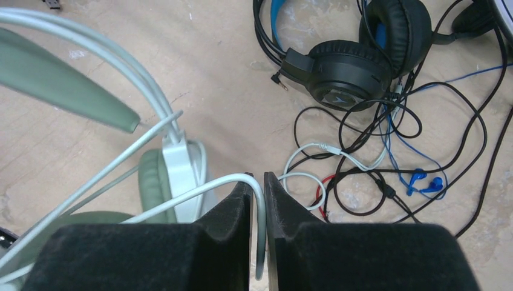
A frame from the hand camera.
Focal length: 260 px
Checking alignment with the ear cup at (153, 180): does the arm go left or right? left
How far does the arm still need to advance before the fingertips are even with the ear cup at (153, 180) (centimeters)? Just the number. 2.3
